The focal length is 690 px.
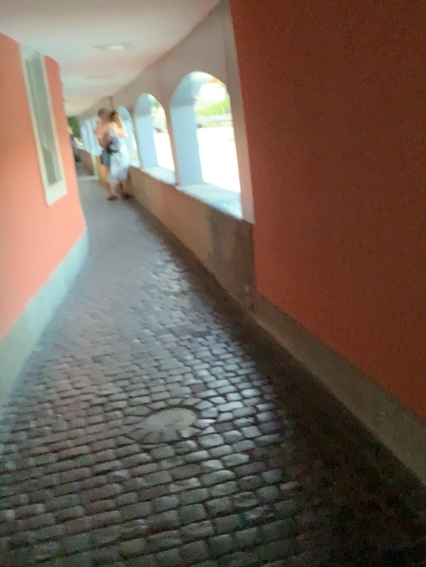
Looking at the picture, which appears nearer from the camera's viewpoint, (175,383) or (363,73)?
(363,73)

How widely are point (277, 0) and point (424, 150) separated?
1389mm

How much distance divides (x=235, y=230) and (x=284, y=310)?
3.07 ft

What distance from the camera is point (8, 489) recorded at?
2.68m

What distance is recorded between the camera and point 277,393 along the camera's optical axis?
325cm

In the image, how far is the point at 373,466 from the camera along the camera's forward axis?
253 centimetres

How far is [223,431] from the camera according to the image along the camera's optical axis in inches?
116

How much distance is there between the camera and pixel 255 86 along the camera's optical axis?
141 inches

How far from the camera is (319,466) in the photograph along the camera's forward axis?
8.44 feet

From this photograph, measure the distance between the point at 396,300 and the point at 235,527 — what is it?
0.94 meters

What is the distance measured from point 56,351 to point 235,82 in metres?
1.92

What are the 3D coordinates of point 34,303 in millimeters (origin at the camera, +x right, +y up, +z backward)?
(-1259, -142, -4889)

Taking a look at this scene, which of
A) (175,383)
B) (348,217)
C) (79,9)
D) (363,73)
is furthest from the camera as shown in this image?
(79,9)

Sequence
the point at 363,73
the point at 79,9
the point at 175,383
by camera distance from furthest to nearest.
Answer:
the point at 79,9 > the point at 175,383 > the point at 363,73

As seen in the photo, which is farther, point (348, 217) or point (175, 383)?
point (175, 383)

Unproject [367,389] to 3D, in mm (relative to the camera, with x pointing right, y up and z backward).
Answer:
(628, -434, -2776)

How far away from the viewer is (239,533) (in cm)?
223

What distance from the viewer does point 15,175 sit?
462 centimetres

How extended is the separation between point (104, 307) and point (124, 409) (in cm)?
178

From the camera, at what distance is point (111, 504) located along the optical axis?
8.15ft

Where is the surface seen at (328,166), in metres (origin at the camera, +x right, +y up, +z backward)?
(0.48, 0.48, -2.79)

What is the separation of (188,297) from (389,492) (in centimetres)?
282
